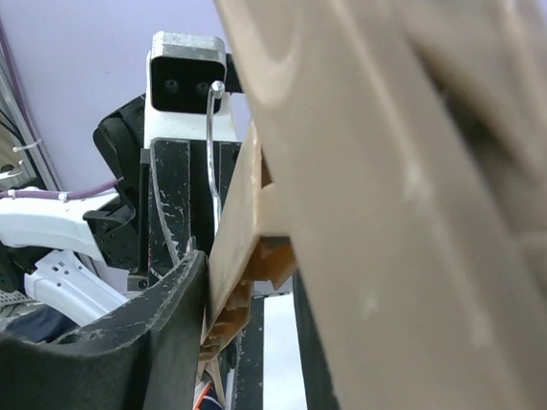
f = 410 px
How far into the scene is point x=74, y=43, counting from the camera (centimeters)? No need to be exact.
Looks like 62 cm.
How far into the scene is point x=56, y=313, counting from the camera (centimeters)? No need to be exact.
Looks like 74 cm.
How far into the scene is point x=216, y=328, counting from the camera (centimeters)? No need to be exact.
Looks like 13 cm.
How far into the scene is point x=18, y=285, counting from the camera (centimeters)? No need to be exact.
Looks like 50 cm.
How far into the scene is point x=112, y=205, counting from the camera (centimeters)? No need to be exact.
Looks like 38 cm.
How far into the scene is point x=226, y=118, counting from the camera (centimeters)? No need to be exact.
Looks like 26 cm.
